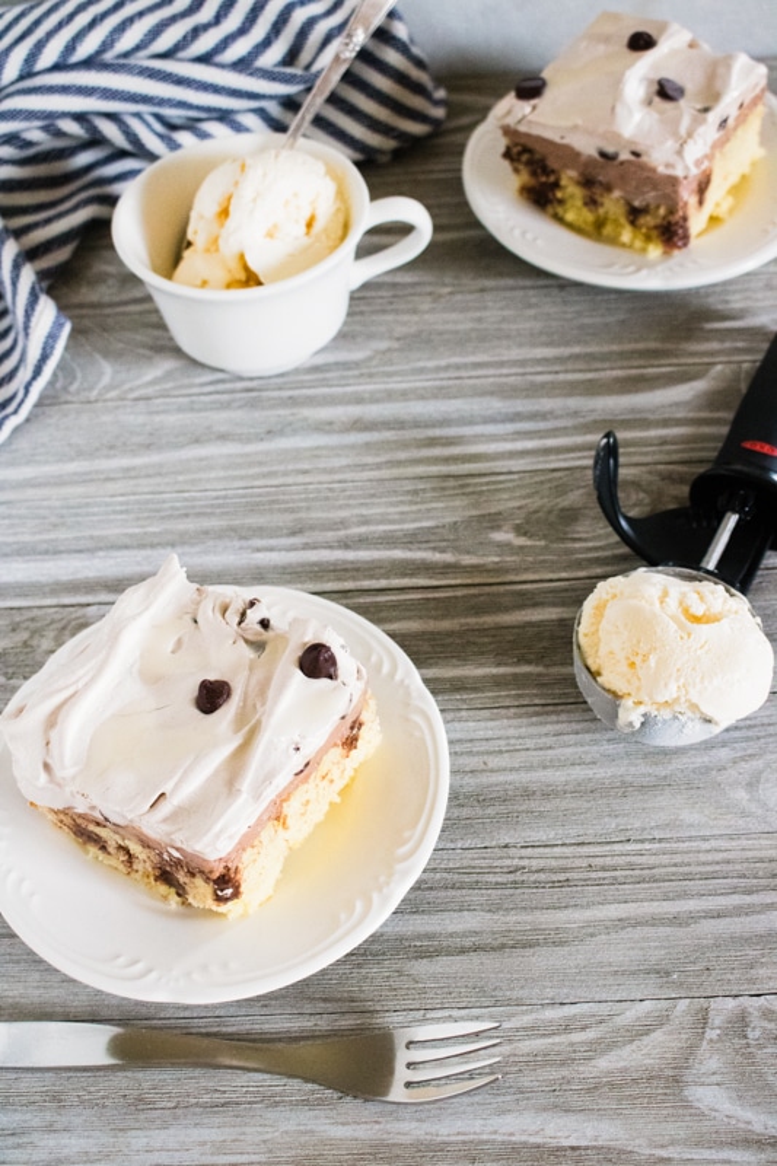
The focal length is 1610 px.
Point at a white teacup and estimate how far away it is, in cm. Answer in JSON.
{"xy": [267, 306], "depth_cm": 53.9}
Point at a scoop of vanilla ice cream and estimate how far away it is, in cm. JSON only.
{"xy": [675, 647], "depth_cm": 45.4}
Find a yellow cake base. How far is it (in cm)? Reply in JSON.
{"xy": [254, 859], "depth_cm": 43.1}
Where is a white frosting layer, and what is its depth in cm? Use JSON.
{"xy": [630, 96], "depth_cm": 56.7}
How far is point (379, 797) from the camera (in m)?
0.46
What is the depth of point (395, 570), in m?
0.53
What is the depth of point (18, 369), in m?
0.58
